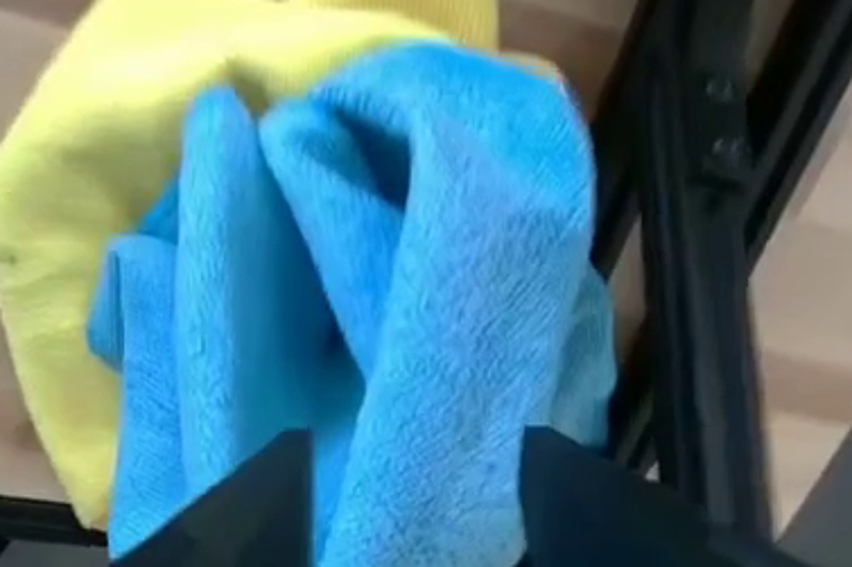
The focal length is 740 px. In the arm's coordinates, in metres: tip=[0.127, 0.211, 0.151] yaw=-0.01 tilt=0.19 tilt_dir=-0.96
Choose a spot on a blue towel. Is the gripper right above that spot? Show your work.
Blue towel: at (389, 310)
Spot straight below the gripper: (388, 325)
Gap right in the image ≈ 0.000 m
Gap up in the image ≈ 0.001 m
Image right, in the arm's axes = (cos(yaw), sin(yaw)) = (cos(-0.01), sin(-0.01)) = (1.000, -0.010)
Image up, in the arm's axes = (-sin(yaw), cos(yaw)) = (0.010, 1.000)
Move = gap right * image right + gap up * image up = 0.000 * (1.000, -0.010) + 0.001 * (0.010, 1.000) = (0.000, 0.001) m
New position = tip + move = (0.127, 0.211) + (0.000, 0.001) = (0.127, 0.212) m
Length of the move = sqrt(0.000^2 + 0.001^2) = 0.001 m
Lined up (within 0.02 m)? 0.001 < 0.02, so yes
